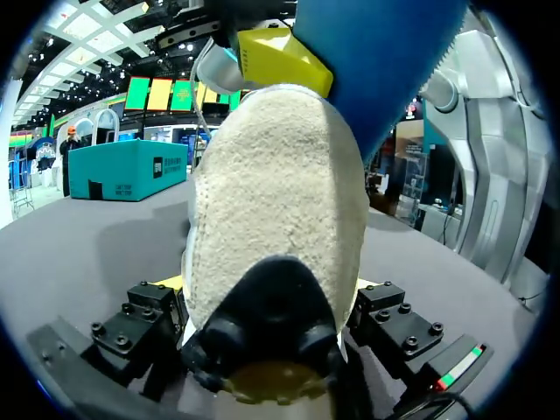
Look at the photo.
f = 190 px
Measured from the camera, the surface at [387, 288] is 7 centimeters away.
From the lens, the surface at [181, 103] is about 434 centimeters away.
The surface at [136, 108] appears at a camera distance of 397 centimeters.
The range from the camera to the surface at [160, 84] is 396 centimeters.
